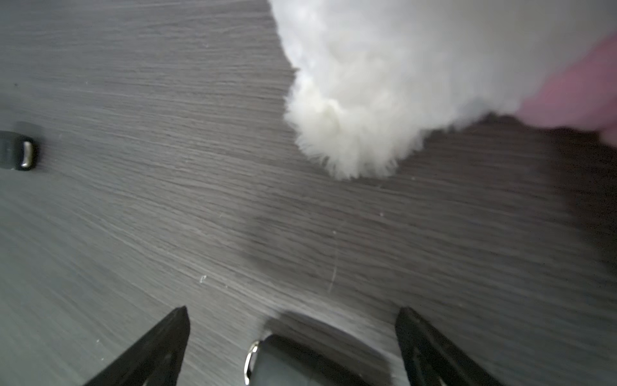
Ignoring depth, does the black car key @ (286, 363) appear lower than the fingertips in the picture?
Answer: yes
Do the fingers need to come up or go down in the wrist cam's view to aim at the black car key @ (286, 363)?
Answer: down
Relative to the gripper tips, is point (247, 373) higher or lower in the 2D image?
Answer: lower
